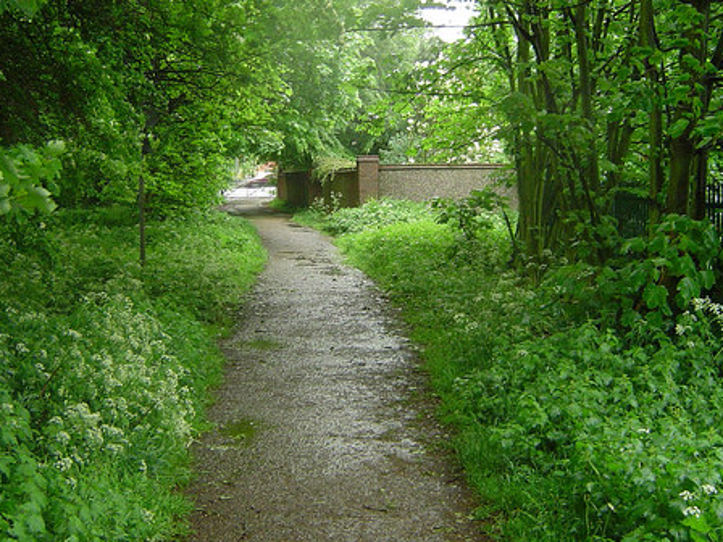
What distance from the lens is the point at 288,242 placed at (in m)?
21.3

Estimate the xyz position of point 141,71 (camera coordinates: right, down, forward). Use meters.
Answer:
(-2.27, -2.05, 7.80)

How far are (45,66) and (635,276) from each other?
16.9ft

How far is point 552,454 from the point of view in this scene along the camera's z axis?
197 inches

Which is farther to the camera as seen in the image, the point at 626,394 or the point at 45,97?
the point at 45,97

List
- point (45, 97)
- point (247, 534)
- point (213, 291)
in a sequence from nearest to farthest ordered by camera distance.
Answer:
point (247, 534) < point (45, 97) < point (213, 291)

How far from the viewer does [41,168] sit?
10.3 feet

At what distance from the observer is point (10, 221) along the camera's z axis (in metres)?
5.88

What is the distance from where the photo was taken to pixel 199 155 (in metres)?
14.0

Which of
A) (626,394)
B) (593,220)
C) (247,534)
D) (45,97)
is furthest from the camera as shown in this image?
(593,220)

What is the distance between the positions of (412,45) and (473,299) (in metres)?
31.4

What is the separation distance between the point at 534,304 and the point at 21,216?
5333mm

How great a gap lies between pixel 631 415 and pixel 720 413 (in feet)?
1.69

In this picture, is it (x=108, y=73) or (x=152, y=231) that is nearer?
(x=108, y=73)

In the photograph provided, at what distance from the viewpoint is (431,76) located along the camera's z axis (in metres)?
10.7

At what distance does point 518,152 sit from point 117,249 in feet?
21.3

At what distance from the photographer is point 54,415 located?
4723mm

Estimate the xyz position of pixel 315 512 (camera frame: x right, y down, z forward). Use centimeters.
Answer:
(-28, 147, 479)

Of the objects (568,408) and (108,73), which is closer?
(568,408)

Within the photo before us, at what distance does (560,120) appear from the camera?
284 inches

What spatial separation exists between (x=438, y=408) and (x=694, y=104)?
313 cm

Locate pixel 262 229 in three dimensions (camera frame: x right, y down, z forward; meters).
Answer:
(-3.28, -1.36, 25.41)

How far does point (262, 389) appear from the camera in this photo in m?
7.30
